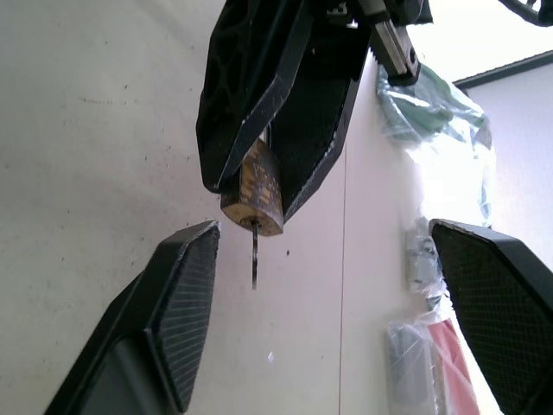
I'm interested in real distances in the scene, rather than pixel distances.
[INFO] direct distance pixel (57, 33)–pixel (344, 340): 30.2 centimetres.
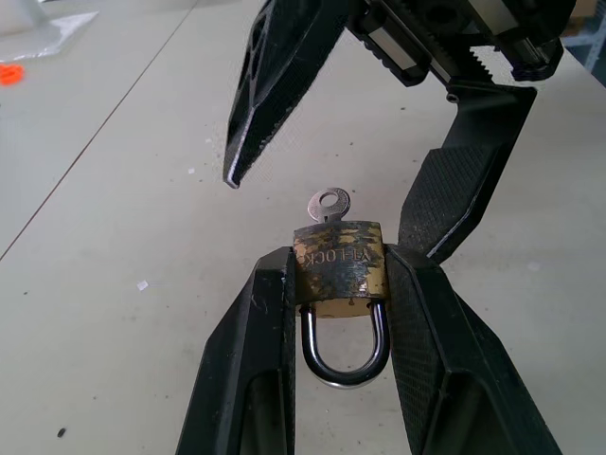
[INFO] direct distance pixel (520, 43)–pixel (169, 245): 18.5 centimetres.
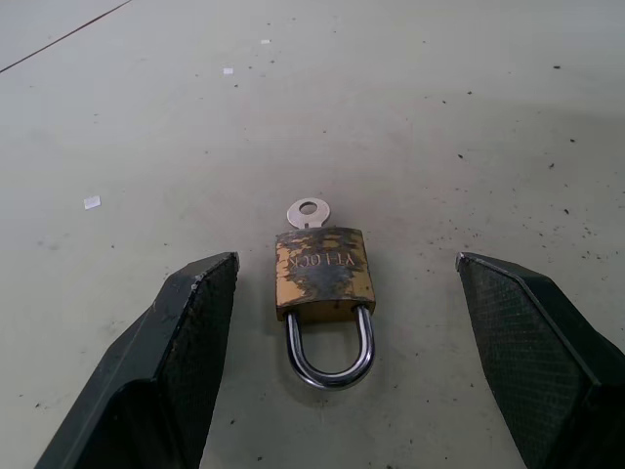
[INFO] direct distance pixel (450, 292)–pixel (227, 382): 6.2 centimetres.
